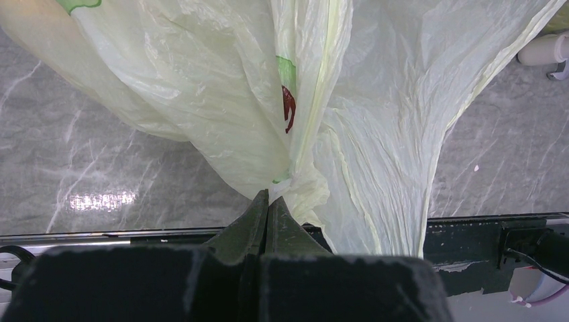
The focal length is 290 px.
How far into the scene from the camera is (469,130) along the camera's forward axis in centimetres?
39.4

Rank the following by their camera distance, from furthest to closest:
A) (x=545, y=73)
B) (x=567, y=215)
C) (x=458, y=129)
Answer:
1. (x=567, y=215)
2. (x=545, y=73)
3. (x=458, y=129)

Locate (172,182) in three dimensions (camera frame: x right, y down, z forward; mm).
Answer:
(-102, 18, 265)

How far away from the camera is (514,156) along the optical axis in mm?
439

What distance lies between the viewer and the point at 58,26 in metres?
0.193

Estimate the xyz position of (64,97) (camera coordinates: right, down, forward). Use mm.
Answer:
(-172, -51, 224)

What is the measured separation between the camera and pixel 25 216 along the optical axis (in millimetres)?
229

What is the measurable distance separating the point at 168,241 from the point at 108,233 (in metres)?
0.051

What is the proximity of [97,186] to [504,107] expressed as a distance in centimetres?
51.4

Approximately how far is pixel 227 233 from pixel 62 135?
21.5 centimetres

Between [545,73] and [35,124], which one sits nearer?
[35,124]

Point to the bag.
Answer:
(221, 100)

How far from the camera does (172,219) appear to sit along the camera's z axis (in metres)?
0.271

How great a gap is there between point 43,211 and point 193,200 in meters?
0.118

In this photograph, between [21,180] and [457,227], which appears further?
[457,227]

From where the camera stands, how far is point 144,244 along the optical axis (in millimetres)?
264

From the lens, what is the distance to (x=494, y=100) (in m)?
0.401

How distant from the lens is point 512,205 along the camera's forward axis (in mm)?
460
